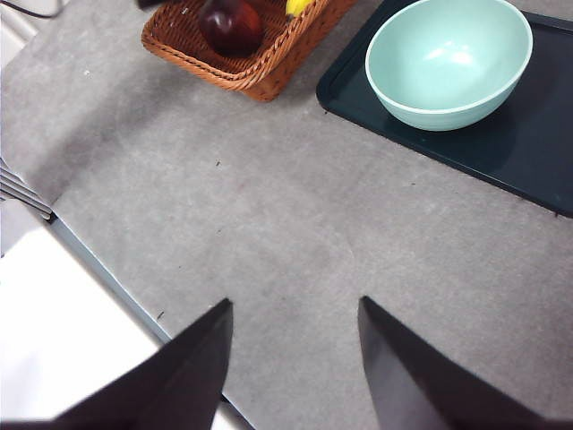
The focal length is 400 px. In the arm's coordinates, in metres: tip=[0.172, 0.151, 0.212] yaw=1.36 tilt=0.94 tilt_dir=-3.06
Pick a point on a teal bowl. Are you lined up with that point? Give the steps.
Teal bowl: at (446, 60)
Going straight down, the gripper lands at: (394, 386)
Offset right in the picture ≈ 0.082 m
Offset up in the picture ≈ 0.272 m
Picture right, in the arm's axes = (cos(yaw), sin(yaw)) = (cos(1.36), sin(1.36)) = (0.209, 0.978)
Picture up, in the arm's axes = (-sin(yaw), cos(yaw)) = (-0.978, 0.209)
Move = offset right × picture right + offset up × picture up = 0.082 × (0.209, 0.978) + 0.272 × (-0.978, 0.209) = (-0.249, 0.137) m
New position = tip + move = (0.172, 0.151) + (-0.249, 0.137) = (-0.077, 0.288) m
Distance to move = √((-0.249)² + 0.137²) = 0.284 m
Lined up (within 0.02 m)? 0.284 ≥ 0.02, so no
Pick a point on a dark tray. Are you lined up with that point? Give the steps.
Dark tray: at (517, 150)
Going straight down, the gripper lands at: (394, 386)
Offset right in the picture ≈ 0.116 m
Offset up in the picture ≈ 0.168 m
Picture right, in the arm's axes = (cos(yaw), sin(yaw)) = (cos(1.36), sin(1.36)) = (0.209, 0.978)
Picture up, in the arm's axes = (-sin(yaw), cos(yaw)) = (-0.978, 0.209)
Move = offset right × picture right + offset up × picture up = 0.116 × (0.209, 0.978) + 0.168 × (-0.978, 0.209) = (-0.140, 0.149) m
New position = tip + move = (0.172, 0.151) + (-0.140, 0.149) = (0.032, 0.300) m
Distance to move = √((-0.140)² + 0.149²) = 0.204 m
Lined up (within 0.02 m)? 0.204 ≥ 0.02, so no
